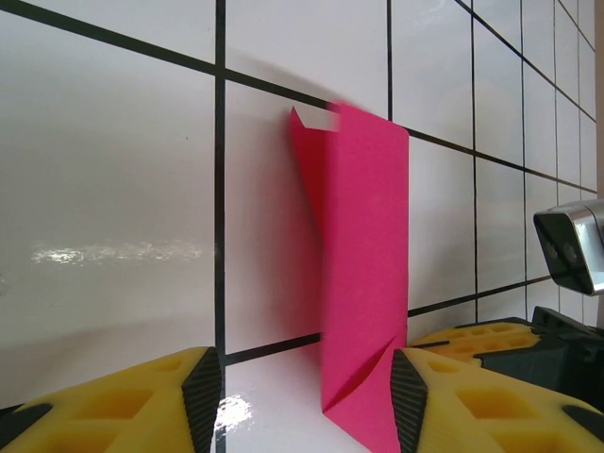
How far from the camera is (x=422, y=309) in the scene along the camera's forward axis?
8.35 inches

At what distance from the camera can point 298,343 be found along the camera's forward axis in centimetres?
15.1

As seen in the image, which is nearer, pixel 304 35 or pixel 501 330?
pixel 304 35

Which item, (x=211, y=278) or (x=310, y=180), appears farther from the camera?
(x=310, y=180)

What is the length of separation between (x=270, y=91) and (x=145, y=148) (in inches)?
2.17

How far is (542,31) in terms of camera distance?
14.49 inches

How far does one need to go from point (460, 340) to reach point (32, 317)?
0.605 feet

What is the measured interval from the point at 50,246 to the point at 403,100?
7.01 inches

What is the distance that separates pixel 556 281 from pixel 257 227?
0.562 ft

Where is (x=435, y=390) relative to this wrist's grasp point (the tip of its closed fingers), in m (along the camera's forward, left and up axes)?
(-0.025, -0.024, 0.004)

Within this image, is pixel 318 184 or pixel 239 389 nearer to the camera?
pixel 239 389

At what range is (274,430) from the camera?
142 mm

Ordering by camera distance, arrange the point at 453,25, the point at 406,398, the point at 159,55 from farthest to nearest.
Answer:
the point at 453,25 > the point at 159,55 > the point at 406,398

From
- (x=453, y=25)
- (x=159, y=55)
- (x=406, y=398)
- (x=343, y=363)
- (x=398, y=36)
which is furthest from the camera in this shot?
(x=453, y=25)

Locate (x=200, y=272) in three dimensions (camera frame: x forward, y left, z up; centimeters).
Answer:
(12.3, 3.3, -1.4)

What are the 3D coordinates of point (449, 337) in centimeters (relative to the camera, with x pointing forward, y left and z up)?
(20.4, -8.2, -6.0)

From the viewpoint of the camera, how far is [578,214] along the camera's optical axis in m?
0.175

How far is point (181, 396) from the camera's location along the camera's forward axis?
69 mm

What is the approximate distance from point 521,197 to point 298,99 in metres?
0.257

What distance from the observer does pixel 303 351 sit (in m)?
0.152

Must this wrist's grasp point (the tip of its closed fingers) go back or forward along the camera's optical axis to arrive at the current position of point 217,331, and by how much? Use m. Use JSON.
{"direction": "forward", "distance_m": 0.033}

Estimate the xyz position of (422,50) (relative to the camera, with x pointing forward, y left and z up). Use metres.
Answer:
(0.217, -0.072, 0.104)

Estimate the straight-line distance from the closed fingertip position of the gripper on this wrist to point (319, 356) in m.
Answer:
0.068

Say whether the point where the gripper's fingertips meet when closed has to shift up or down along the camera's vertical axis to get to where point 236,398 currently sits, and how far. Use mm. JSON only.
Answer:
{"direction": "down", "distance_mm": 26}

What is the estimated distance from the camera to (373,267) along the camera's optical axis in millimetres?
155

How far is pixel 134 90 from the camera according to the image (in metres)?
0.110

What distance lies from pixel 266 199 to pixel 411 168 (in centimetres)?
10.1
